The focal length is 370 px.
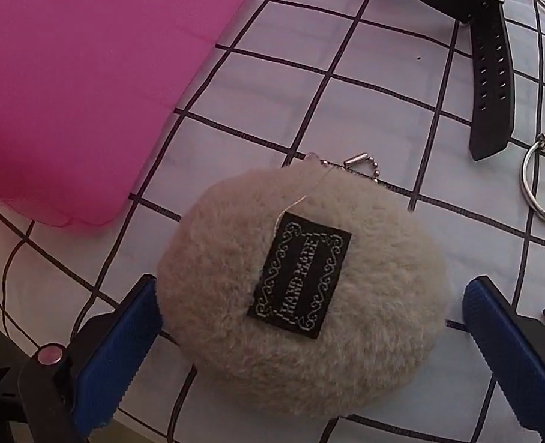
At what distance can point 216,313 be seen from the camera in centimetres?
8.0

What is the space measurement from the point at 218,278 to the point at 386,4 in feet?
0.502

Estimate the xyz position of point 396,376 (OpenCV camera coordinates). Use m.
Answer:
(0.028, 0.037, 0.078)

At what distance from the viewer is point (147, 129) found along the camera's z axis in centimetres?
12.5

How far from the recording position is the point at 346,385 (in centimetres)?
7.7

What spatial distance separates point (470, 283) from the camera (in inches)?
4.09

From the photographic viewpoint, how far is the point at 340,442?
0.331 feet

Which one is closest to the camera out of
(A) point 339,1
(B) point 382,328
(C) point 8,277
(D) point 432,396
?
(B) point 382,328

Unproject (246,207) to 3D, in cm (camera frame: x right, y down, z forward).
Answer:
(-0.6, -0.3, 8.4)

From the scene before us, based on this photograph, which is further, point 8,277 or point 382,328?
point 8,277

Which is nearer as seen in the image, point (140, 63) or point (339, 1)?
point (140, 63)

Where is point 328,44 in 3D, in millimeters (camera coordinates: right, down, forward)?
(23, -77, 146)

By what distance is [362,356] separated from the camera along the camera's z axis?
76mm

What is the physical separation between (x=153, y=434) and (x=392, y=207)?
11.2 cm

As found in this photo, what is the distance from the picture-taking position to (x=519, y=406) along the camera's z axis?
66 millimetres

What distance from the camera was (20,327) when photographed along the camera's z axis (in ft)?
0.419

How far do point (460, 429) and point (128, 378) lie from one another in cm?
10.1

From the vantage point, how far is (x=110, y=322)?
8.7 centimetres

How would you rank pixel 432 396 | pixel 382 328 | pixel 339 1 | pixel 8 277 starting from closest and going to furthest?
1. pixel 382 328
2. pixel 432 396
3. pixel 8 277
4. pixel 339 1

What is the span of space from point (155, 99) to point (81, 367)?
9.1cm

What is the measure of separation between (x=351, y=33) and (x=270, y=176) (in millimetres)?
99

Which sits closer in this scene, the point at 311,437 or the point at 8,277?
the point at 311,437

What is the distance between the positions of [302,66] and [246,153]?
1.81 inches
